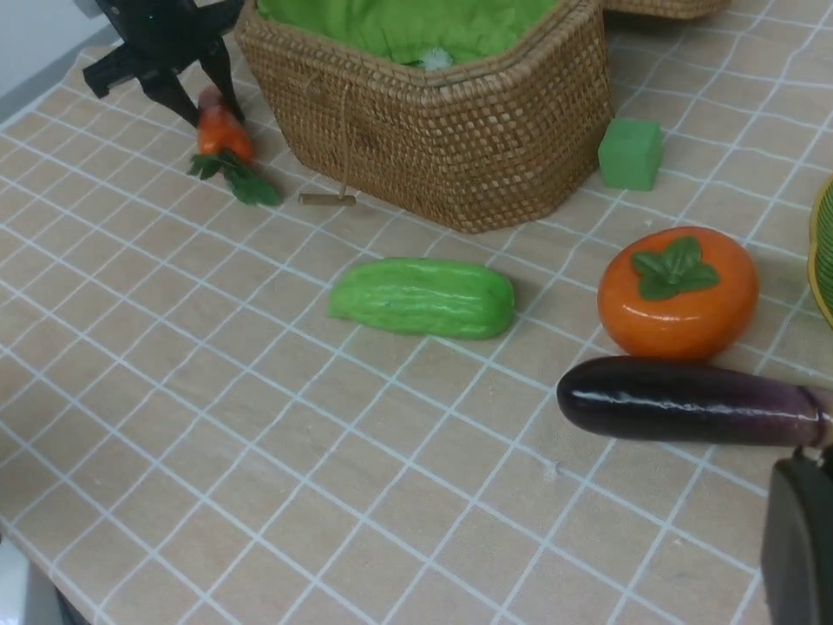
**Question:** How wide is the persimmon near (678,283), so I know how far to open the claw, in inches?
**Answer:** about 3.3 in

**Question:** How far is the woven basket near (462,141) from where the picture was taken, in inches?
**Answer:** about 19.0 in

